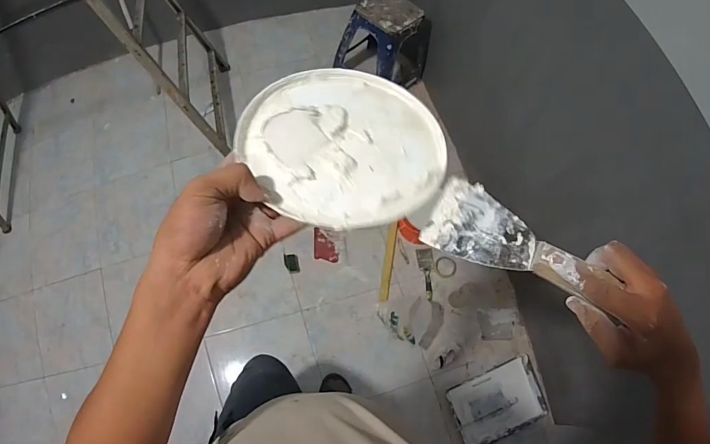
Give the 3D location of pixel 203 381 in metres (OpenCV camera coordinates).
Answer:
(-0.577, 0.599, 1.457)

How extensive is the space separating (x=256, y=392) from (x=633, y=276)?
715 millimetres

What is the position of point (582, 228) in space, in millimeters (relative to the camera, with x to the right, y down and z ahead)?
(665, 9, 1117)

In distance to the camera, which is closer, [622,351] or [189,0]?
[622,351]

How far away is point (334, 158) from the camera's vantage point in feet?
1.17

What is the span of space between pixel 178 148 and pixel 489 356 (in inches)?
62.96

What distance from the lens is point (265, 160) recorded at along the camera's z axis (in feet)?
1.15

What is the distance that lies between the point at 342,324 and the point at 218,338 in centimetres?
47.7

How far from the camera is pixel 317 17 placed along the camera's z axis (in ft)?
6.55

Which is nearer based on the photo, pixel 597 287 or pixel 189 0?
pixel 597 287

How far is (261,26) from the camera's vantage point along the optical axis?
2.00m

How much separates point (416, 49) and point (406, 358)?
4.316ft

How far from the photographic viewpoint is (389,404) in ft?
4.59

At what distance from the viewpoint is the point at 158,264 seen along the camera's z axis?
28.7 cm

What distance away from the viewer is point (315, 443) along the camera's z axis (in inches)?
13.53

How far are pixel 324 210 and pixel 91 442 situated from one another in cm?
29.2

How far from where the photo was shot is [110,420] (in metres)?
0.28

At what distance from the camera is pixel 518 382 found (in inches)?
58.45

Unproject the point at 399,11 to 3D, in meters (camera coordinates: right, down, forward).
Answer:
(0.180, -0.857, 1.564)

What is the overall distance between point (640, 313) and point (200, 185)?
1.140ft
